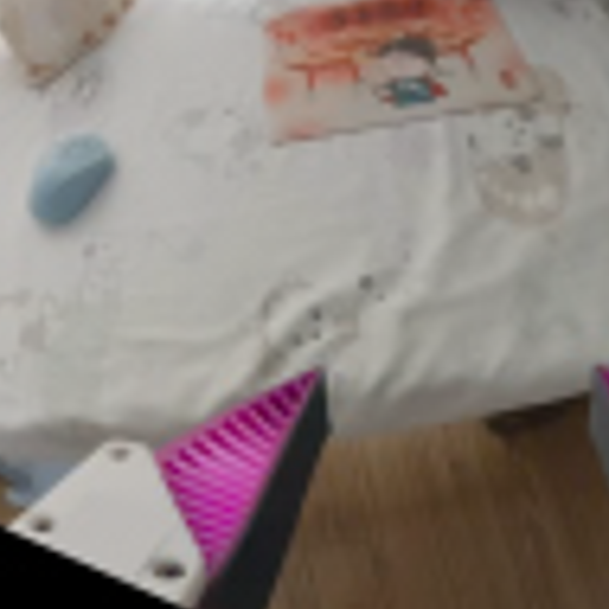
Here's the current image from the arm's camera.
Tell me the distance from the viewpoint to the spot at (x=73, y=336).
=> 43.8 cm
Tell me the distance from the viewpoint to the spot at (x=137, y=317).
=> 43.8 cm
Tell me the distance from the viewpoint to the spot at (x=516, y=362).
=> 37.8 cm
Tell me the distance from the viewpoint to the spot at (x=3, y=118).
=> 57.4 cm
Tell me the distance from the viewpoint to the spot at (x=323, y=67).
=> 52.9 cm
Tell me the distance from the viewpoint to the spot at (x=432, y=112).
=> 48.4 cm
